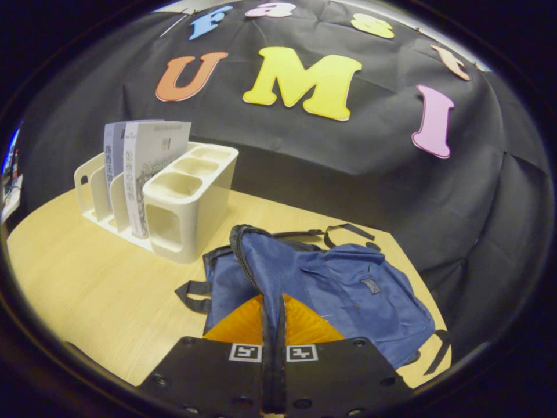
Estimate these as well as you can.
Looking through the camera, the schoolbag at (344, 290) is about 0.29 m away.
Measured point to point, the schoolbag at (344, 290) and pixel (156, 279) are 0.33 m apart.
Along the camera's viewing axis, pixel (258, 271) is 0.15 m out.
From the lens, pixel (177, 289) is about 0.25 m away.
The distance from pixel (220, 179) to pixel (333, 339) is 0.35 m.
